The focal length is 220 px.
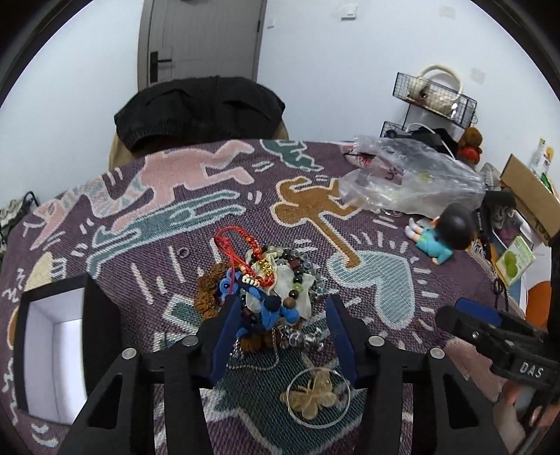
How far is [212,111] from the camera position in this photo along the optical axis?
47.1 cm

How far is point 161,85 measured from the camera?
16.29 inches

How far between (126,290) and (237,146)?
31.2cm

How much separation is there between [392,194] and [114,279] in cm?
37.3

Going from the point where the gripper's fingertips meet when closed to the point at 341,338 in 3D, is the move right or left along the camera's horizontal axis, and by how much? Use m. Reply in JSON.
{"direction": "right", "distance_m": 0.026}

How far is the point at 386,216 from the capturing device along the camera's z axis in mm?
312

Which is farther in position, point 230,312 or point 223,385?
point 223,385

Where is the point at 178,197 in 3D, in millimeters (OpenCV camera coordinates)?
(-151, -67, 284)

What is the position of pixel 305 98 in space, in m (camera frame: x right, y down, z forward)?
(0.134, -0.825, 1.026)

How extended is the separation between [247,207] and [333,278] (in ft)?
0.48

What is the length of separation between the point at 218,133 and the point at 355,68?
2.412ft

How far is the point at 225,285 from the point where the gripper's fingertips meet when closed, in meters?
0.07

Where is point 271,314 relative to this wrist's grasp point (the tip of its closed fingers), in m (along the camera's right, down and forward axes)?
(-0.007, 0.011, 0.004)

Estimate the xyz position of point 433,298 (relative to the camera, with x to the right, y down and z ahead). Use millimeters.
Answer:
(181, 66, 205)

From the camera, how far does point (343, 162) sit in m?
0.44

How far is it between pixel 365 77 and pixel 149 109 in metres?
0.85

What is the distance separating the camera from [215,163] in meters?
0.35

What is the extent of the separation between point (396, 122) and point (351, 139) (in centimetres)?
25.8

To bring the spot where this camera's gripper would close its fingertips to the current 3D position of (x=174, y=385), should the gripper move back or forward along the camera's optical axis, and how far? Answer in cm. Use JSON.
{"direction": "back", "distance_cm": 8.0}

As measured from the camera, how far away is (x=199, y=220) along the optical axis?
0.25 m

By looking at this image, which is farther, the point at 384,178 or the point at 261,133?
the point at 261,133

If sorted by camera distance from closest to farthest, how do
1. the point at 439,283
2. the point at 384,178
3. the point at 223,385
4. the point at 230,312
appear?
the point at 230,312, the point at 223,385, the point at 439,283, the point at 384,178

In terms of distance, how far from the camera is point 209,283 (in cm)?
17.7

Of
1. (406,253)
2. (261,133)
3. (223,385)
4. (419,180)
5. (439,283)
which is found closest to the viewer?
(223,385)

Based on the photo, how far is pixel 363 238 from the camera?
266mm

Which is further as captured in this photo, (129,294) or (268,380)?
(129,294)

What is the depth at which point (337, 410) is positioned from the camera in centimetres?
12.3
